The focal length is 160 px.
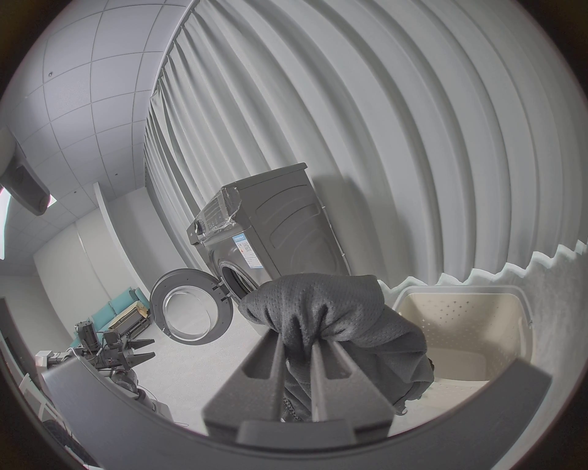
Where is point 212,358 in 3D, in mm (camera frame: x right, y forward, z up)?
(-608, 907, -922)

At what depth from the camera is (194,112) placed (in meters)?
1.045

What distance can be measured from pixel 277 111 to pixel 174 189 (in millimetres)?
1604

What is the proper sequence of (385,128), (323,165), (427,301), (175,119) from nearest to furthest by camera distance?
(427,301), (385,128), (323,165), (175,119)

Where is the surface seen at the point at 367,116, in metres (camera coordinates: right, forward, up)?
(0.323, 0.567, 0.521)

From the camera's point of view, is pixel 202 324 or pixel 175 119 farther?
pixel 175 119

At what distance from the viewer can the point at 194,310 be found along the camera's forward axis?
0.715 metres

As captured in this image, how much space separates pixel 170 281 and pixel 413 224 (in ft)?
4.040

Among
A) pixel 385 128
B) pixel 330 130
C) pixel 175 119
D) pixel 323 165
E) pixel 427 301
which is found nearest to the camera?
pixel 427 301

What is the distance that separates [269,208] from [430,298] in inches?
22.37

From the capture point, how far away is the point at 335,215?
82.3 cm

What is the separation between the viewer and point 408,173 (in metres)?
0.557

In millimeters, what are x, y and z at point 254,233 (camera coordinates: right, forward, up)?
(-105, 421, 2)

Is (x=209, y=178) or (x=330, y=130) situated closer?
(x=330, y=130)

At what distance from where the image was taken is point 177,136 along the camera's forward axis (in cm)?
128.3

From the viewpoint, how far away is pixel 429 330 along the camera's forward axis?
413 millimetres

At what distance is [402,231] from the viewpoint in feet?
2.386

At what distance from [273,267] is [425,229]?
2.237ft

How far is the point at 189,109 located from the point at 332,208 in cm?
153.3

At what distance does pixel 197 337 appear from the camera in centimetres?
68.7

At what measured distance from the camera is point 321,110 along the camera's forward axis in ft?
2.014

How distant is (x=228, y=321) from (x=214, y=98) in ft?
4.882
